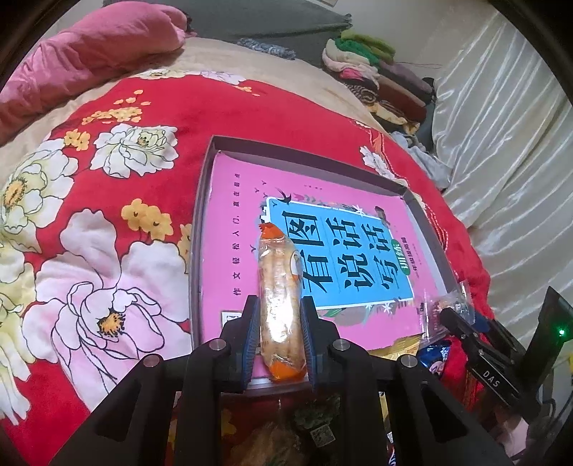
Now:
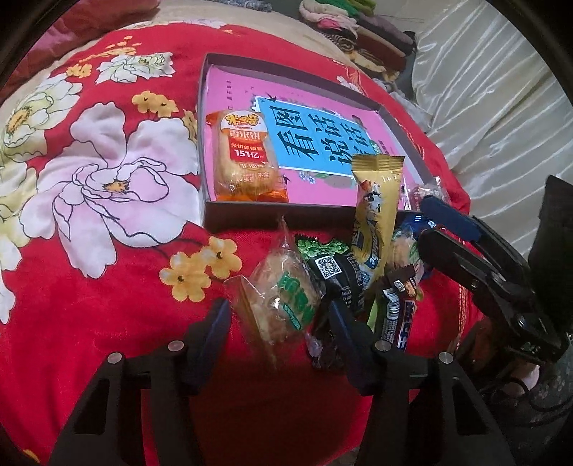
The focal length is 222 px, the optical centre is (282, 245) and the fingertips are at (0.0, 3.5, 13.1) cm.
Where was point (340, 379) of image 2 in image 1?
out of view
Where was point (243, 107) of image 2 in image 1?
[251, 217]
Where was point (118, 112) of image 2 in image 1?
[108, 225]
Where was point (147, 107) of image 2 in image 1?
[138, 224]
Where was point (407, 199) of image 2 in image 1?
[426, 319]
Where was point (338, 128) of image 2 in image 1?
[358, 233]
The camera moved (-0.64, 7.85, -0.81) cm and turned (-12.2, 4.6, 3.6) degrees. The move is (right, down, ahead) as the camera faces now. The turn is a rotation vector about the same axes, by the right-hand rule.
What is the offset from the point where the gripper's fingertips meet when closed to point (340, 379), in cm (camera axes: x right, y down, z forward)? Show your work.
Match in image 1: out of view, so can't triangulate
Depth ≈ 12.7 cm
Right of the camera ≈ 4.0 cm
Down from the camera ≈ 9.1 cm
From the fingertips = (right, down, depth) − fingertips = (4.0, 9.1, 12.7) − (0.0, 3.5, 13.1) = (4.0, 5.6, -0.4) cm
Between the fingers? no
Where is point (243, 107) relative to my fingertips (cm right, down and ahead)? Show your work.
Match in image 1: (251, 217)
Lens distortion: too large to triangulate
Depth ≈ 19.4 cm
Right of the camera ≈ -4.0 cm
Down from the camera ≈ -14.3 cm
From the fingertips = (right, down, depth) − fingertips = (-4.0, -14.3, 19.4) − (0.0, 3.5, 13.1) = (-4.0, -17.8, 6.3) cm
Between the fingers? no
